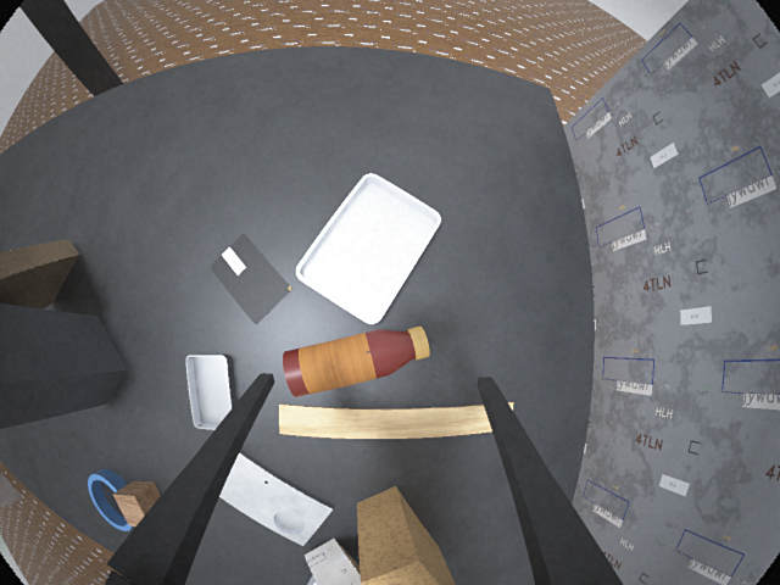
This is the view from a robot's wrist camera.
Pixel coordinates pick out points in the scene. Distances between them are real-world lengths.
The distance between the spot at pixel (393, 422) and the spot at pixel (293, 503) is 5.8 inches.
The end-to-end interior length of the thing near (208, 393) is 3.0 inches.
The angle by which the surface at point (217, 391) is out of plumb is 90°.
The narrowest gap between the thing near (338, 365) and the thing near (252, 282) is 1.8 inches.
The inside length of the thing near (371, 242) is 5.1 inches.
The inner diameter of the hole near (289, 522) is 1.4 inches.
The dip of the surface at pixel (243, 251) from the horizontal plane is 0°.
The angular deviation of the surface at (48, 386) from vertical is 0°.
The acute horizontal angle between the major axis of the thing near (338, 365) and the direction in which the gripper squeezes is 14°.
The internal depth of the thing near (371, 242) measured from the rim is 0.7 inches.
